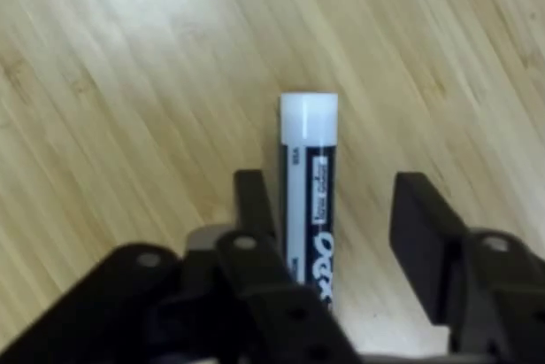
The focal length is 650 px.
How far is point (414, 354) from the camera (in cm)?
23.0
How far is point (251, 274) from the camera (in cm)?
11.5
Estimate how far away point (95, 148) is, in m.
0.218
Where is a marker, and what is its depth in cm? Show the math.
Location: (310, 108)
Endpoints: (284, 200), (333, 200)
Apparent span = 333 - 284 = 49 px
Physical span ≈ 1.5 cm
Distance = focal length * physical span / apparent span = 650 * 1.5 / 49 = 19.9 cm
